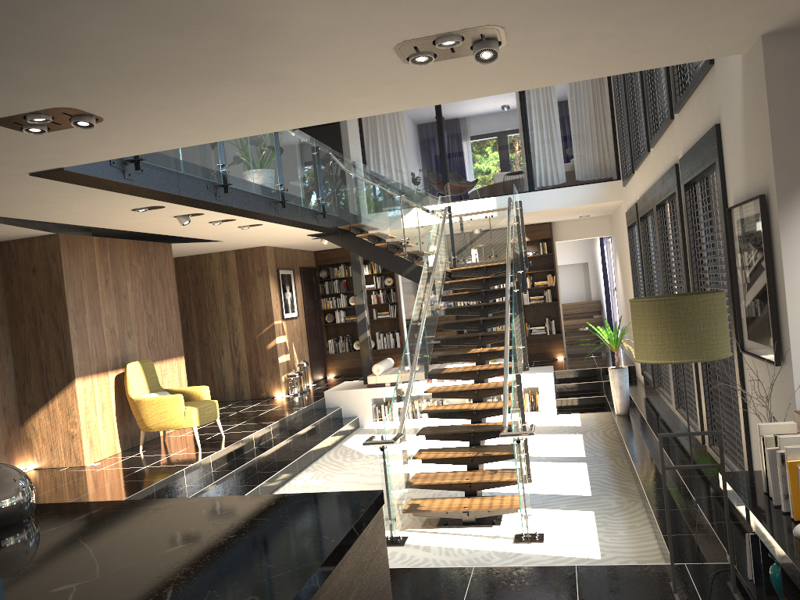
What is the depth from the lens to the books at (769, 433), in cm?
319.6
